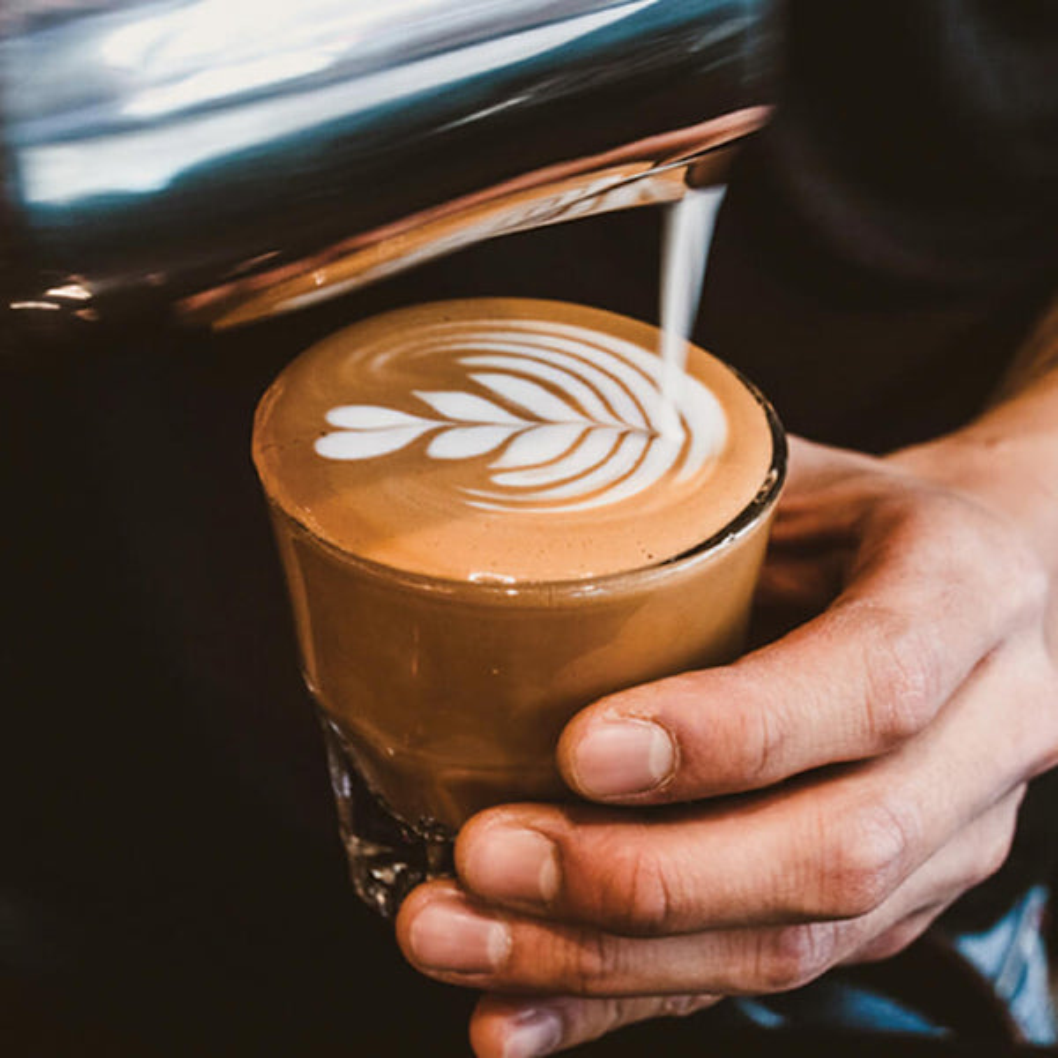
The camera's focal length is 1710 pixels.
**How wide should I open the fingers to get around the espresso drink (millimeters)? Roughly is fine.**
85 mm.

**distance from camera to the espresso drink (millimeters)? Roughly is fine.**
253 mm.

